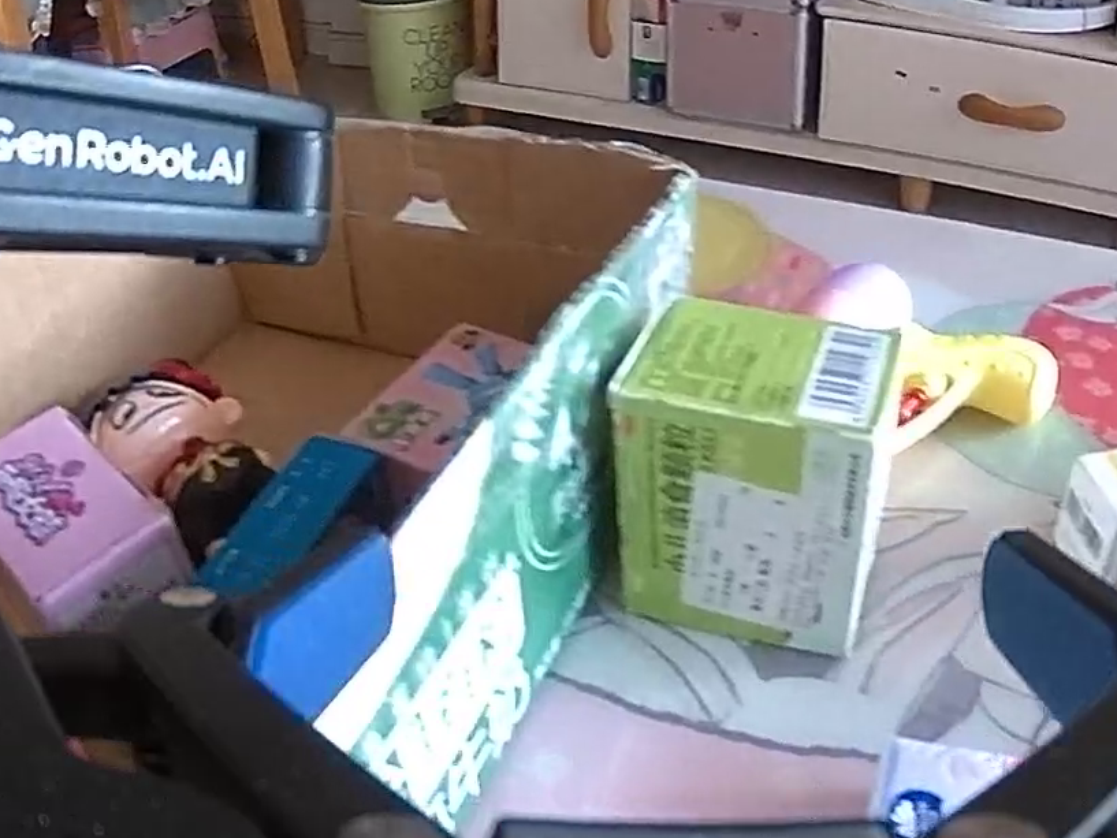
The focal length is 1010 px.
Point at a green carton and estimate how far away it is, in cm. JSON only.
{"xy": [755, 468], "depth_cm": 23.8}
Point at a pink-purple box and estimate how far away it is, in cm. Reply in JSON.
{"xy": [44, 509], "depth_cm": 21.2}
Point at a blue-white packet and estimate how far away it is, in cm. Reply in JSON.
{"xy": [939, 782], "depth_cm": 21.2}
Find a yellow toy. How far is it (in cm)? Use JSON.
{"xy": [987, 372], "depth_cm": 34.9}
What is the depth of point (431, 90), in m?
1.656
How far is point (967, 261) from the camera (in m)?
0.458
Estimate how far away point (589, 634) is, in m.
0.270
